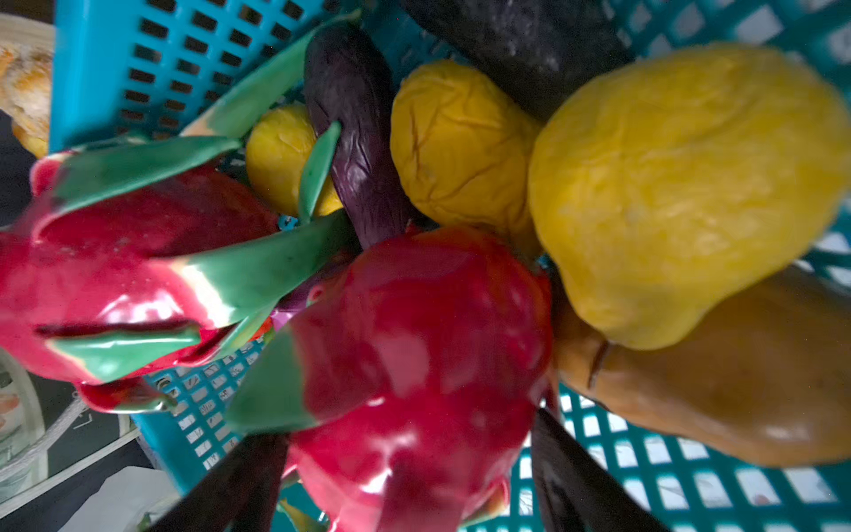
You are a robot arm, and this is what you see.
Prompt: Please say distance from gripper finger tip until the aubergine at pixel x=355, y=138. (in centimeters)
Response: 9.3

Prompt: Please say distance from gripper finger tip until the big yellow fruit at pixel x=681, y=193. (in centimeters)
Response: 8.9

